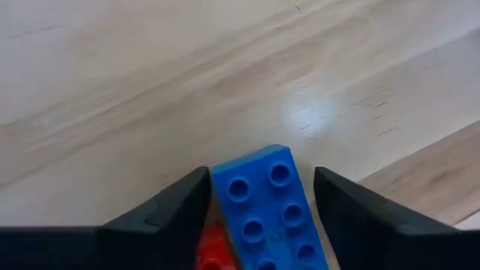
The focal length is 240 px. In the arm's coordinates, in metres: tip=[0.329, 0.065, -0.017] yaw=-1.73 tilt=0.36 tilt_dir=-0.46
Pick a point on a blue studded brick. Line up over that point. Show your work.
Blue studded brick: at (270, 214)
Going straight down, the gripper lands at: (264, 179)
Gap right in the image ~ -0.003 m
Gap up in the image ~ -0.009 m
Image right, in the arm's axes = (cos(yaw), sin(yaw)) = (cos(-1.73), sin(-1.73)) = (-0.159, -0.987)
Image up, in the arm's axes = (-sin(yaw), cos(yaw)) = (0.987, -0.159)
Move = gap right * image right + gap up * image up = -0.003 * (-0.159, -0.987) + (-0.009) * (0.987, -0.159) = (-0.008, 0.004) m
Goal = tip + move = (0.329, 0.065) + (-0.008, 0.004) = (0.321, 0.069) m
Distance to move = sqrt((-0.008)**2 + 0.004**2) = 0.009 m
Lined up already (within 0.02 m)? 0.009 < 0.02, so yes
